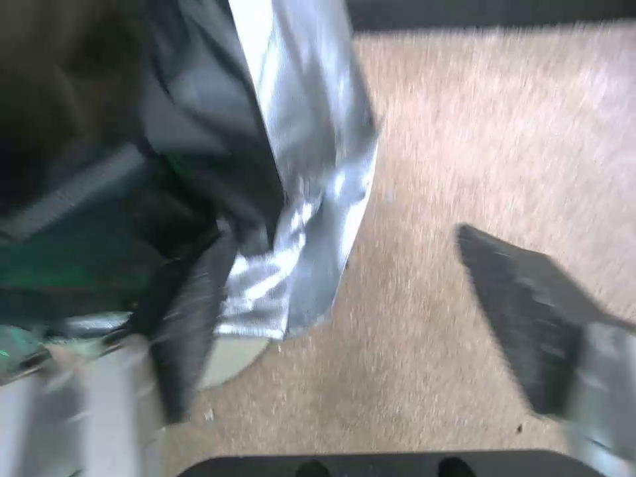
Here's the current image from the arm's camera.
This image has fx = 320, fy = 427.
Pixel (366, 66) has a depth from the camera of forty-nine centimetres.
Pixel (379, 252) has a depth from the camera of thirty-nine centimetres.
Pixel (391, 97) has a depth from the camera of forty-six centimetres.
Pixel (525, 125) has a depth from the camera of forty-two centimetres.
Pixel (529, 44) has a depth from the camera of forty-seven centimetres.
